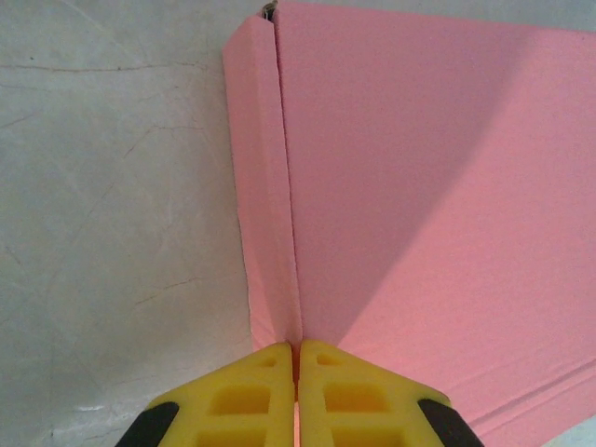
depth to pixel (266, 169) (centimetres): 9
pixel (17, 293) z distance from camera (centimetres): 8
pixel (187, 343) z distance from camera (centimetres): 10
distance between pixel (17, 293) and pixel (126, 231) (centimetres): 3
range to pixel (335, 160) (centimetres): 10
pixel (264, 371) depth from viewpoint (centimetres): 7
